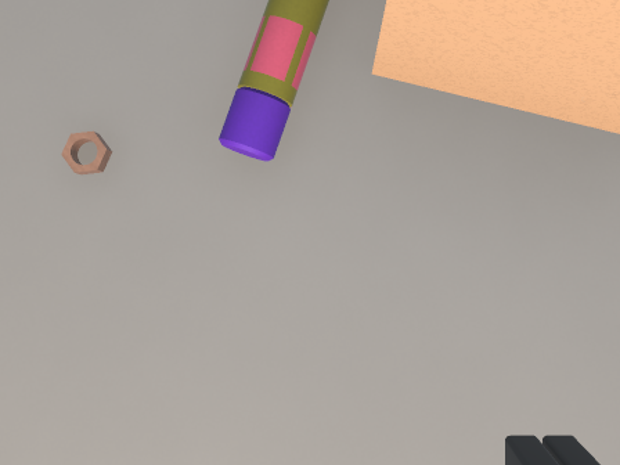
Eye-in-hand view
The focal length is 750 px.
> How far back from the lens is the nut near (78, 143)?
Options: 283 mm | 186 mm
186 mm
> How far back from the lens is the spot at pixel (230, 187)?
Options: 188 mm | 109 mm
188 mm
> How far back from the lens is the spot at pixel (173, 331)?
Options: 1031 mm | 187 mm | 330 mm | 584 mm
187 mm
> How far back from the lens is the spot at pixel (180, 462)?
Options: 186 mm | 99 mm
186 mm
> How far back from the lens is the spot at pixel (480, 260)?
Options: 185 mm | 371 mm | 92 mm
185 mm
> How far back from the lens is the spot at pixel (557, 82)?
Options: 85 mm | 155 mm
155 mm
